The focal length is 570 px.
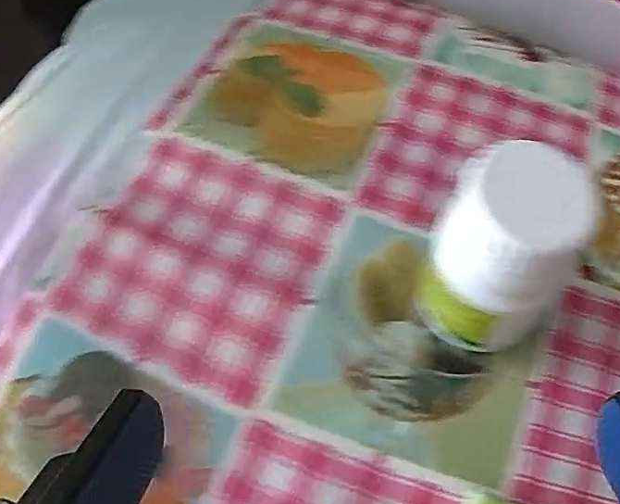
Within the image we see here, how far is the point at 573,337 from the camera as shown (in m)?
0.265

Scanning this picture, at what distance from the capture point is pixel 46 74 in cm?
36.6

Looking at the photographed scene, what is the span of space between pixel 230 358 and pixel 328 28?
240mm

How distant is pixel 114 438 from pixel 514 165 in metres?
0.163

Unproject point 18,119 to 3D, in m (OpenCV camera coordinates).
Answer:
(-0.202, -0.088, 0.345)

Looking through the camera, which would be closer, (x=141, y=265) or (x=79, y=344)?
(x=79, y=344)

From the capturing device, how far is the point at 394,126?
1.091 feet

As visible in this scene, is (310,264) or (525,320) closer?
(525,320)

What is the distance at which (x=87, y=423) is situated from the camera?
246 millimetres

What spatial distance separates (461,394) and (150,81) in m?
0.271

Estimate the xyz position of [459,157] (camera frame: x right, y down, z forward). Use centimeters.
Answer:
(8.7, -5.6, 32.2)

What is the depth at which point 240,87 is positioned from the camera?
1.150 ft

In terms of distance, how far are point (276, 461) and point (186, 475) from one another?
4.1 cm

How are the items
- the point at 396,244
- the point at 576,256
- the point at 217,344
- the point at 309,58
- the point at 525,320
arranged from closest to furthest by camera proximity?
the point at 576,256 < the point at 525,320 < the point at 217,344 < the point at 396,244 < the point at 309,58

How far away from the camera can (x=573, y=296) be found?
0.277 m

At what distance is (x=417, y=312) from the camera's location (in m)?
0.278

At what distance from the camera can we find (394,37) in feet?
1.217

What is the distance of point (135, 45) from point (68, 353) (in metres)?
0.225

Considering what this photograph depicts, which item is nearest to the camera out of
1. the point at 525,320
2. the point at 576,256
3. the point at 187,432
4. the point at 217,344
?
the point at 576,256

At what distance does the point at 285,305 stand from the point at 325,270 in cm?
2.7

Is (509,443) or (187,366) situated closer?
(509,443)

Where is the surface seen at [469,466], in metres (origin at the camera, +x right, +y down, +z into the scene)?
(0.070, 0.098, 0.237)

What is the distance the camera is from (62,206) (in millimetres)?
307
